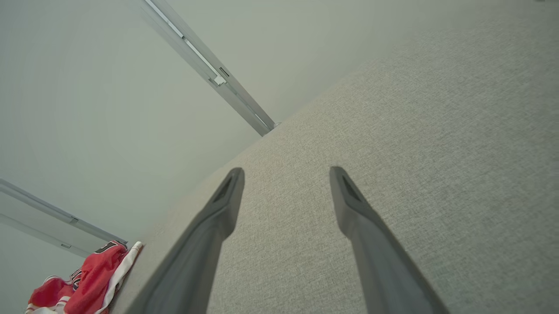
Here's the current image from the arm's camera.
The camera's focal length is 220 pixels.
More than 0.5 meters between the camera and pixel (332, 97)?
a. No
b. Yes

a.

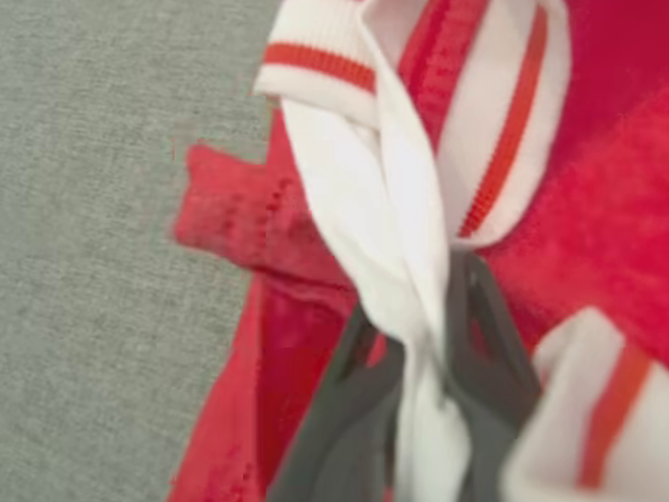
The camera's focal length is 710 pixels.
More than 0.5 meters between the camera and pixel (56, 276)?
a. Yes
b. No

b.

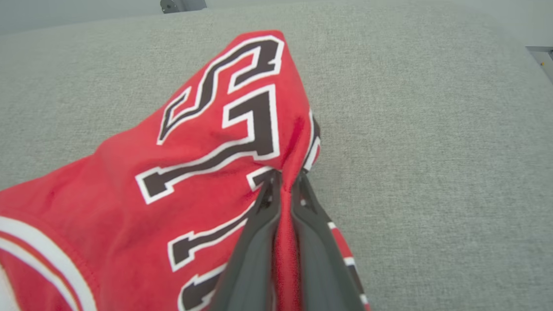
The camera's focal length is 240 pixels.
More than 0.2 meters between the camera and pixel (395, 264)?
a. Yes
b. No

b.

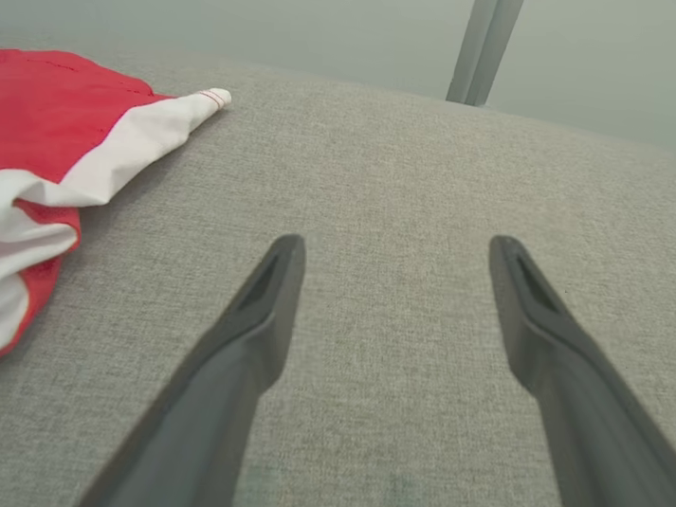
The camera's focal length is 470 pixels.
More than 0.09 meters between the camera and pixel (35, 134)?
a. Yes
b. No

a.

